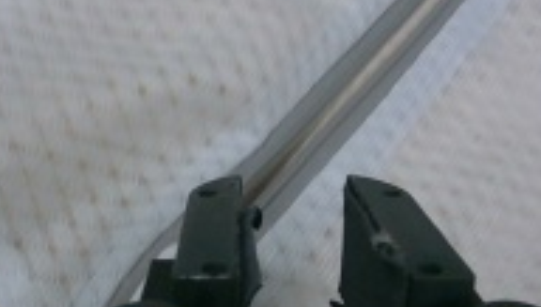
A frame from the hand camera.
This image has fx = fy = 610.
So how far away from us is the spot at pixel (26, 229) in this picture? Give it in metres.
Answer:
Approximately 0.132 m.
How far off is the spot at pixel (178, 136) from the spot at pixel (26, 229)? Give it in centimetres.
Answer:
4.0 cm or so.
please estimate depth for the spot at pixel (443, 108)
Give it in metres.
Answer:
It's roughly 0.160 m from the lens.
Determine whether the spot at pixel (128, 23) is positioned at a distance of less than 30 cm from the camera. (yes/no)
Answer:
yes
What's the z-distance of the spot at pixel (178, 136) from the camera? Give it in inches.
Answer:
Its depth is about 5.7 in.
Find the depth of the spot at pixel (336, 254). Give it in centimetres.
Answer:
13.2 cm or so.
